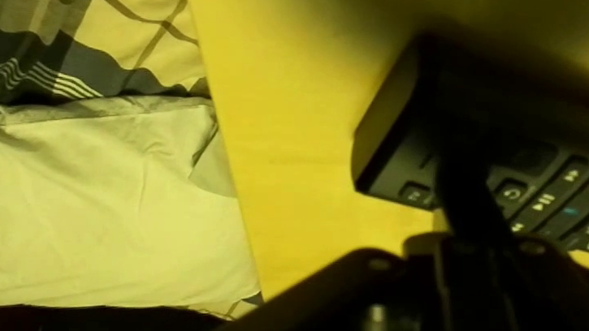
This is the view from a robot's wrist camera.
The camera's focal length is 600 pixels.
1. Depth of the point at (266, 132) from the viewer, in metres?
roughly 0.197 m
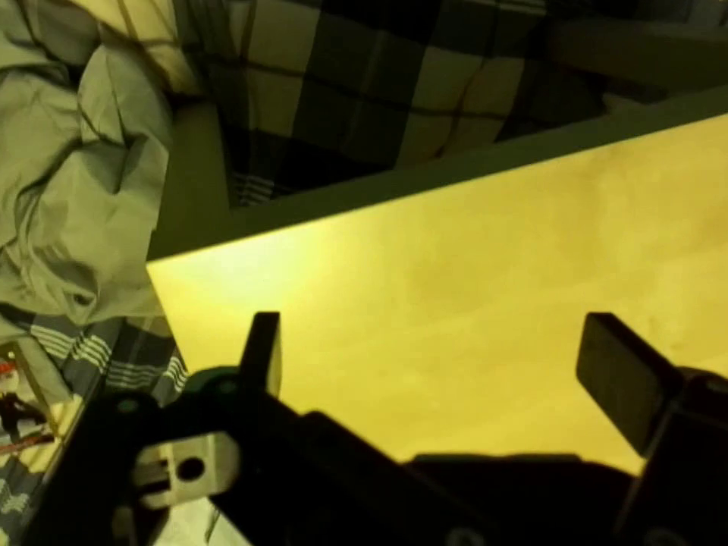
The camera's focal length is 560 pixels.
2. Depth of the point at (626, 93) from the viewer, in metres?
roughly 0.776 m
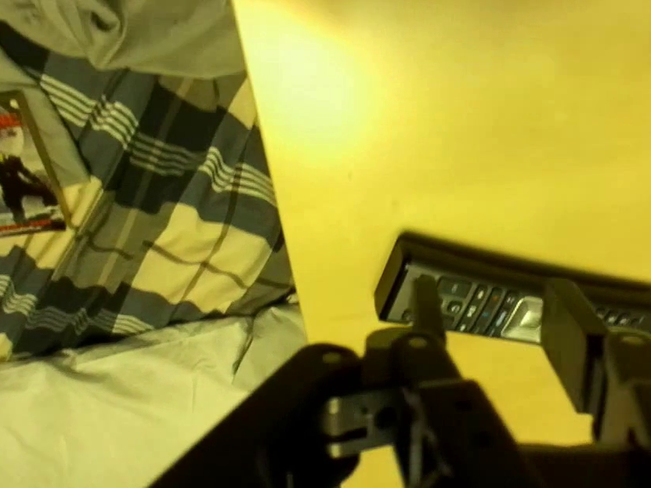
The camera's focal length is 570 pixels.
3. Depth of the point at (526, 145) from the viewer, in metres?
roughly 0.304 m
